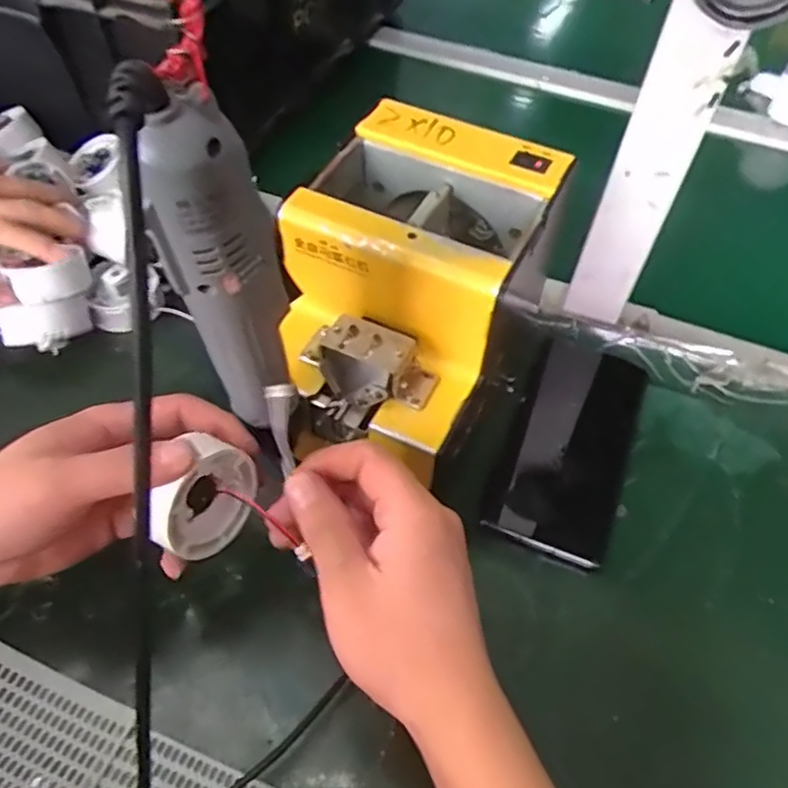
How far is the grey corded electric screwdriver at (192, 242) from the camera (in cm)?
25.1
